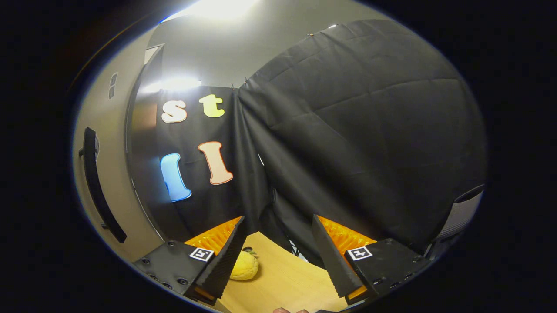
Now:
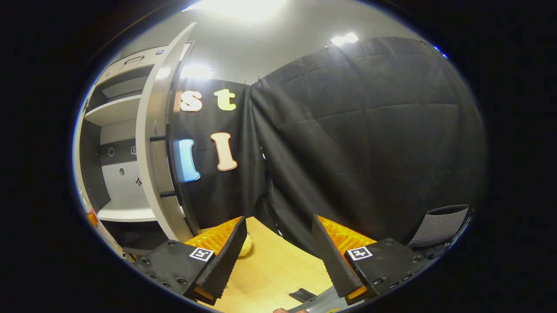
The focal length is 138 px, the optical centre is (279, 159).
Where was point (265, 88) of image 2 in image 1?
[253, 88]
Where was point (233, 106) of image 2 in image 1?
[221, 111]
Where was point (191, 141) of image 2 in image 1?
[178, 156]
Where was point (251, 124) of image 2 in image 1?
[244, 130]
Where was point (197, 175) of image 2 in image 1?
[188, 193]
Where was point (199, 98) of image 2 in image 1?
[183, 107]
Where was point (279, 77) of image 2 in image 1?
[267, 73]
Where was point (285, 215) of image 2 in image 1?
[296, 226]
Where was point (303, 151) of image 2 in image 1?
[305, 151]
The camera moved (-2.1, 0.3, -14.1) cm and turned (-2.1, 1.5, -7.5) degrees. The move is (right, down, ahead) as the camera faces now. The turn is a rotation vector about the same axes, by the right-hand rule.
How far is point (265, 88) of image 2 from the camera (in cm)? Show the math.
Same point in image 1: (253, 88)
Lens distortion: too large to triangulate
Estimated depth ≈ 112.1 cm
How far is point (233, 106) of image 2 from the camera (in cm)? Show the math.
Same point in image 1: (221, 111)
Lens distortion: too large to triangulate
Estimated depth ≈ 113.2 cm
